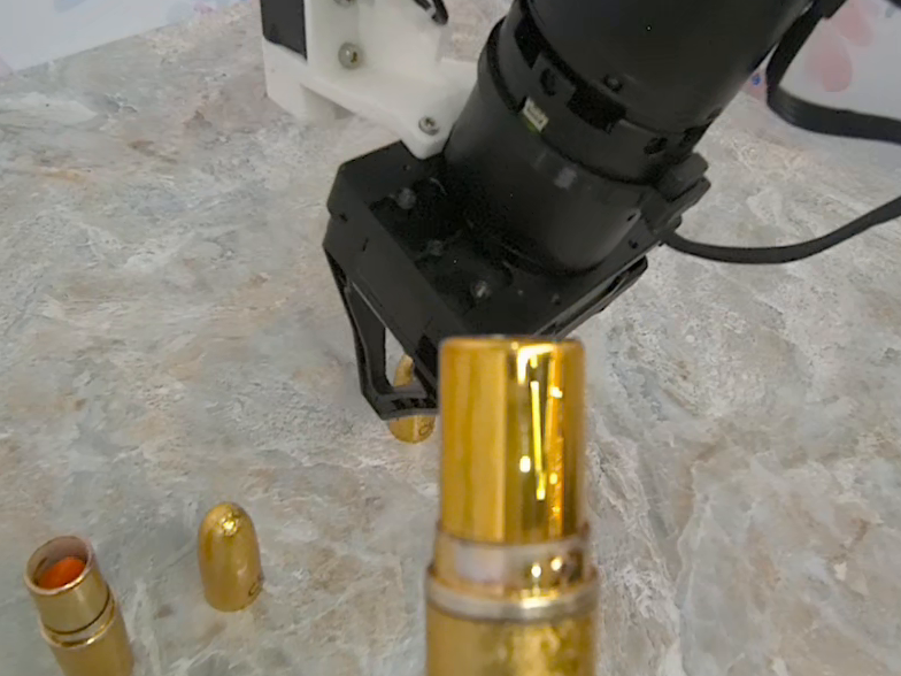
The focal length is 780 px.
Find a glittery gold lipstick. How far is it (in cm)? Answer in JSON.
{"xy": [508, 574], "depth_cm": 7.4}
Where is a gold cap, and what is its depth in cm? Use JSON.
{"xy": [232, 578], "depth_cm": 25.3}
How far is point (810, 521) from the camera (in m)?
0.324
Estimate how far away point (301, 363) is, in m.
0.339
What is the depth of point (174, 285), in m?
0.358
